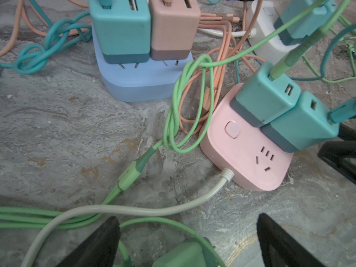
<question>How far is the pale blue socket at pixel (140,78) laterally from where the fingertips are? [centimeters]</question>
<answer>4.5 cm left</answer>
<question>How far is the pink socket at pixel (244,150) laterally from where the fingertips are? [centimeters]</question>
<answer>5.9 cm right</answer>
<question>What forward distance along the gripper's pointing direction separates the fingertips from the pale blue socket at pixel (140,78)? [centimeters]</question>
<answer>9.3 cm</answer>
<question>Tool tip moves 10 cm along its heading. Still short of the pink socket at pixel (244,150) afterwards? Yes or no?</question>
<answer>No</answer>
